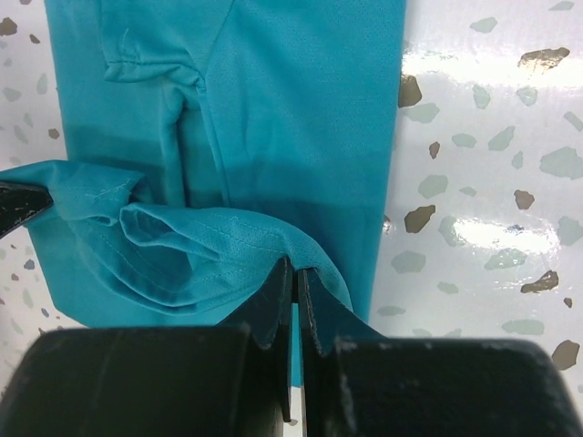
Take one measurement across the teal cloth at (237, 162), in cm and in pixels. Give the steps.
True span ≈ 18.8 cm
Opposite edges: (51, 162), (389, 162)
Apparent span = 389 - 51 = 338 px
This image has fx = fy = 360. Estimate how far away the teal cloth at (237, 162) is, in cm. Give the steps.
Distance from the camera = focal length · true span / apparent span = 360 · 18.8 / 338 = 20.0 cm
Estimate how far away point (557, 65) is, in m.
0.160
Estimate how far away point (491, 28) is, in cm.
16.3
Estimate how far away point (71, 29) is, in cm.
22.0
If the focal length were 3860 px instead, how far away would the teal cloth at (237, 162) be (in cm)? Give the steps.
Distance from the camera = focal length · true span / apparent span = 3860 · 18.8 / 338 = 214.7 cm
